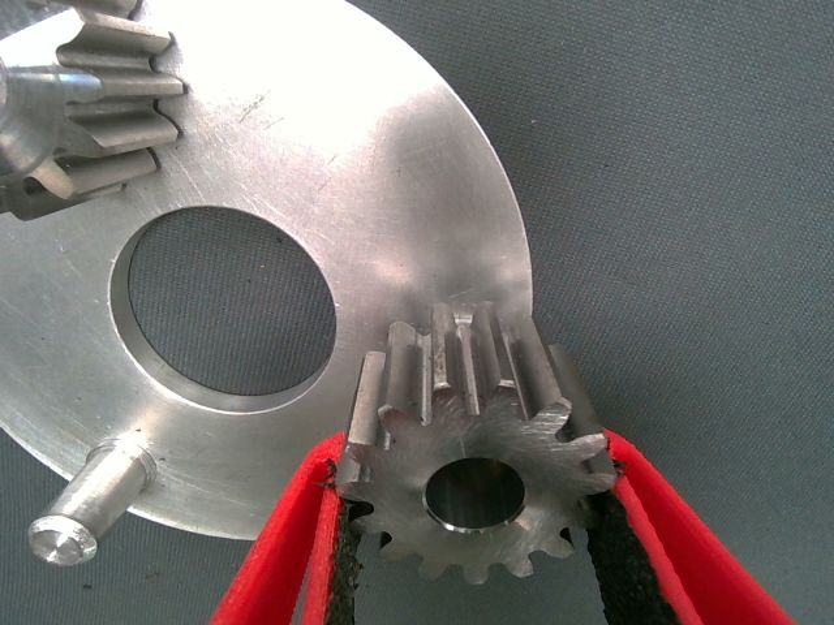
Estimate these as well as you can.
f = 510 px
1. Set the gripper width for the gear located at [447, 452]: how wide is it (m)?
Around 0.034 m.
